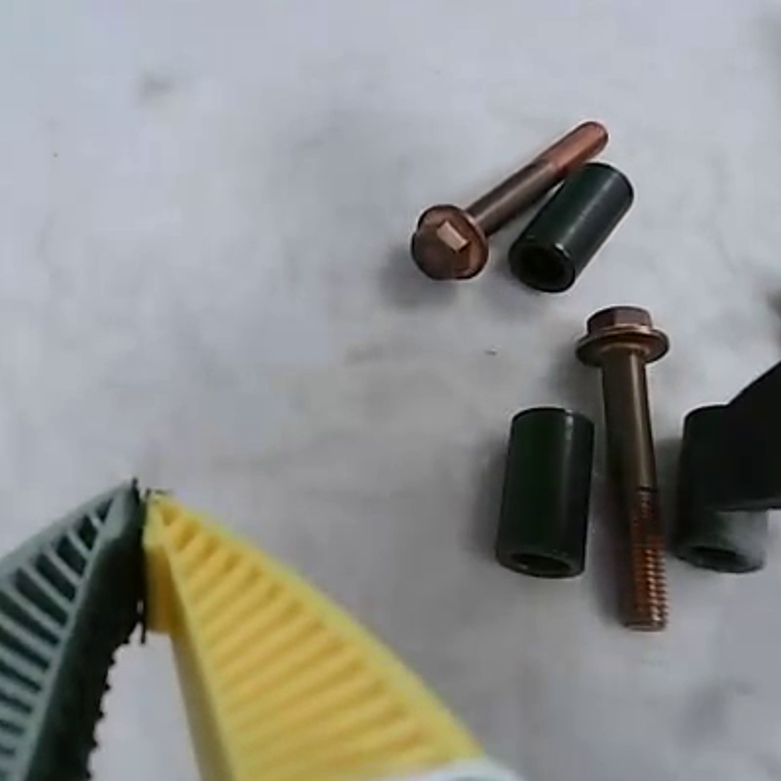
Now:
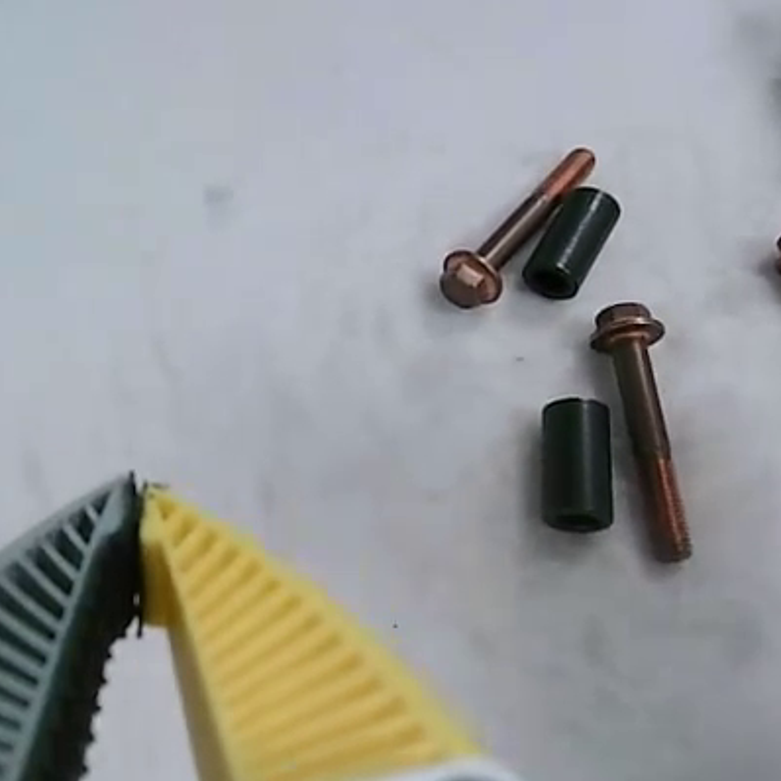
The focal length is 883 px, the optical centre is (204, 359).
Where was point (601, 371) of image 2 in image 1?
[585, 386]
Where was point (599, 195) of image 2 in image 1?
[615, 174]
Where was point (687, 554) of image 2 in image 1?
[661, 625]
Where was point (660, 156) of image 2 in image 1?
[675, 154]
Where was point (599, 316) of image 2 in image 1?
[593, 319]
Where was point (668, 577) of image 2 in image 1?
[634, 648]
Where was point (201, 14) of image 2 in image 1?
out of view
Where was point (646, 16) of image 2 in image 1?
[676, 2]
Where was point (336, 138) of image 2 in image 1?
[312, 52]
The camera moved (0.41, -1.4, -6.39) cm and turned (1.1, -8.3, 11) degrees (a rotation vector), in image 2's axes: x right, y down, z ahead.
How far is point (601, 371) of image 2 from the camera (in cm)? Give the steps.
Match in image 1: (585, 386)
Lens distortion: small
With the camera's turn undone = (585, 386) rotated by (-1.1, 8.3, -11) degrees = (747, 314)
Disparity in x = 747 − 601 = 146 px
Pixels from centre = 747 − 204 = 543 px
Depth = (focal length × move right − pixels from centre × move ahead) / disparity = (883 × 0.41 − 543 × (-6.39)) / 146 = (362.03 − (-3469.77)) / 146 = 3831.8 / 146 = 26.2 cm
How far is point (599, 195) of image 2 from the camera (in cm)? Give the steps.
Match in image 1: (615, 174)
Lens distortion: small
With the camera's turn undone = (615, 174) rotated by (-1.1, 8.3, -11) degrees = (733, 84)
Disparity in x = 733 − 599 = 134 px
Pixels from centre = 733 − 204 = 529 px
Depth = (focal length × move right − pixels from centre × move ahead) / disparity = (883 × 0.41 − 529 × (-6.39)) / 134 = (362.03 − (-3380.31)) / 134 = 3742.34 / 134 = 27.9 cm
